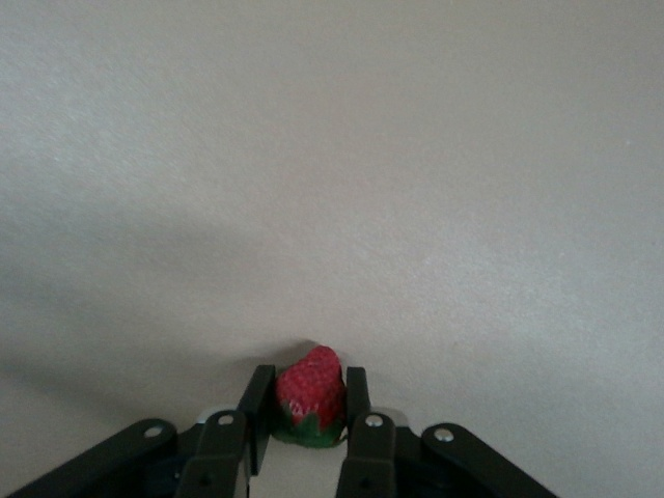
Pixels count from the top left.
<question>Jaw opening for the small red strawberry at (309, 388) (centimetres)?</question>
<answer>Roughly 2.4 centimetres.</answer>
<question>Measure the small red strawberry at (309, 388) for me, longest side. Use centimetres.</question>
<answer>Looks like 3.6 centimetres.</answer>
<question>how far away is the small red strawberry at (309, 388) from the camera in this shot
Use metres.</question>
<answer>Close to 0.137 metres.</answer>
